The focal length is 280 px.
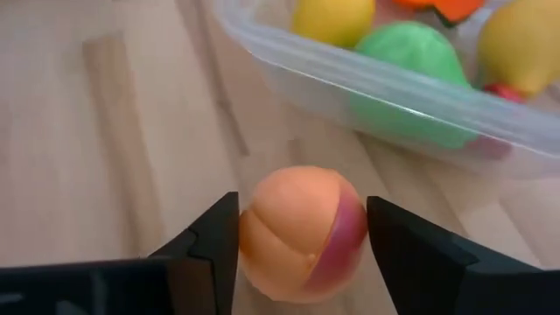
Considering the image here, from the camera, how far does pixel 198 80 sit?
17.9 cm

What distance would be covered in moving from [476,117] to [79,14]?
0.26 meters

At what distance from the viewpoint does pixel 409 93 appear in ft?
0.31

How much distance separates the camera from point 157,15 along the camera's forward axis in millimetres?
204

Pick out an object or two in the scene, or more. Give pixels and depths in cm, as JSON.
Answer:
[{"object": "container", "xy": [367, 83], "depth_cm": 9.6}, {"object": "peach", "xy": [302, 229], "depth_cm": 9.3}]

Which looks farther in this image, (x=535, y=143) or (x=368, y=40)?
(x=368, y=40)

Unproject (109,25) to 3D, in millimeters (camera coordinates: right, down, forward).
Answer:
(-121, -97, 203)

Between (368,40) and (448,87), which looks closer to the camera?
(448,87)

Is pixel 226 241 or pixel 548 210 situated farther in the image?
pixel 548 210

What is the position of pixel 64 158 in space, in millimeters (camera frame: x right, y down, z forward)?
(-124, 0, 163)

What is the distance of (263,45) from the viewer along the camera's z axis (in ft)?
0.33

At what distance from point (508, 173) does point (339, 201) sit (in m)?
0.11

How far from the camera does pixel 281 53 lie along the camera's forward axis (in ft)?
0.33

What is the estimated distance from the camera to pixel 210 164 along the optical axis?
0.16 meters

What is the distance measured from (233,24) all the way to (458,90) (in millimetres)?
80

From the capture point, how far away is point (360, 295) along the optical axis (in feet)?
0.42

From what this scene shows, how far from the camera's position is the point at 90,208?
151 mm

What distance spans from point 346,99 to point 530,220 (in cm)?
10.8
